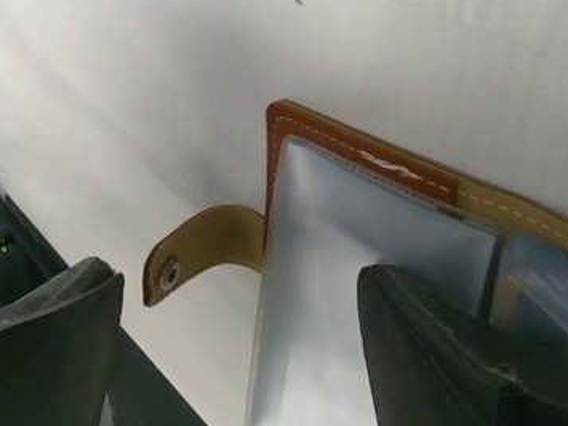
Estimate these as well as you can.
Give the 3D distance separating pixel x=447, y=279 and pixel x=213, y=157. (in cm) 9 cm
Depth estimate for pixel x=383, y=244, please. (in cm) 14 cm
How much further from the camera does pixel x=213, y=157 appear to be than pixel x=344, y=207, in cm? 4 cm
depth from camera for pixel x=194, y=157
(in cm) 20 cm
